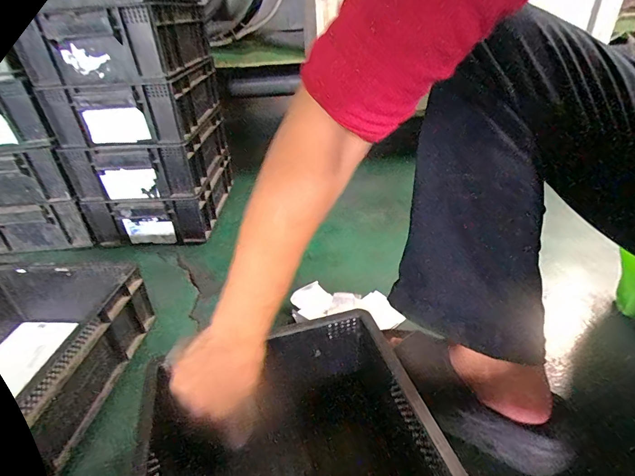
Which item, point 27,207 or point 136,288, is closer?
point 136,288

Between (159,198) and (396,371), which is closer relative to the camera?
(396,371)

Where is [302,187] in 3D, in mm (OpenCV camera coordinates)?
(-11, -39, 269)

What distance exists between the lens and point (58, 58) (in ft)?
1.96

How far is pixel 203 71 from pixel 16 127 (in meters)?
0.37

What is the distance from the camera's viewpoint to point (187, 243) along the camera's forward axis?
79.2 cm

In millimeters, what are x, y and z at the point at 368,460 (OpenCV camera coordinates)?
(54, 236, 376)

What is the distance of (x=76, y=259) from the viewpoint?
30.24 inches

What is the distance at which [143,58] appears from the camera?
24.78 inches

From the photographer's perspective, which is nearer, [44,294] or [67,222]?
[44,294]

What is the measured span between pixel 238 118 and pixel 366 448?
880 mm

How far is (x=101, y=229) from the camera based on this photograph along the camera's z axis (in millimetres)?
747

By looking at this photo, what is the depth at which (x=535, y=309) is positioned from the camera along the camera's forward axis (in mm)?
372

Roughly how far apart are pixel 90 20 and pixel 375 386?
2.065 feet

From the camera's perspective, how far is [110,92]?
0.60m

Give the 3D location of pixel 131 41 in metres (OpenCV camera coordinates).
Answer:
(-0.309, -0.326, 0.590)

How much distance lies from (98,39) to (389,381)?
0.66 metres

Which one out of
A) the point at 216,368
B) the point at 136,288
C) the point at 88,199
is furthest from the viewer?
the point at 88,199

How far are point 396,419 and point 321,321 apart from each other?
13.5 centimetres

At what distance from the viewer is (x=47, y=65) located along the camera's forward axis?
0.59 meters

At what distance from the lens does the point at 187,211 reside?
0.75 m

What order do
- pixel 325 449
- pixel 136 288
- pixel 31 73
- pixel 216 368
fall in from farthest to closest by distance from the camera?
pixel 31 73
pixel 136 288
pixel 325 449
pixel 216 368
